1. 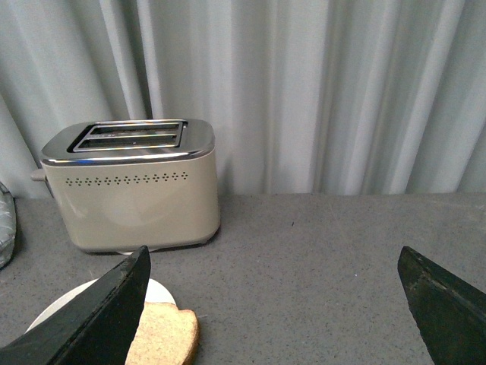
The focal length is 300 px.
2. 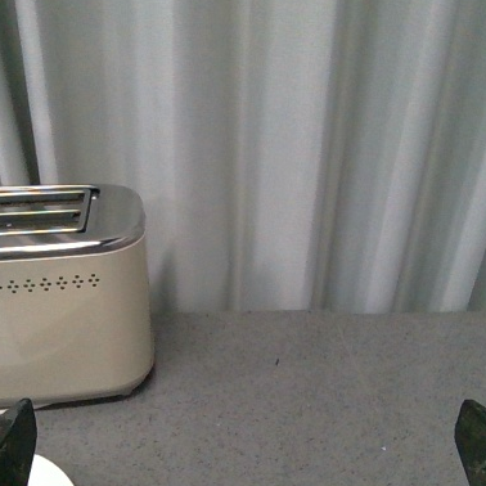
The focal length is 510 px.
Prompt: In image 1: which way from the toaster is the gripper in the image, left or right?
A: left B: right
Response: B: right

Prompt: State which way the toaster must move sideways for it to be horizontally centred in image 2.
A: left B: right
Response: B: right

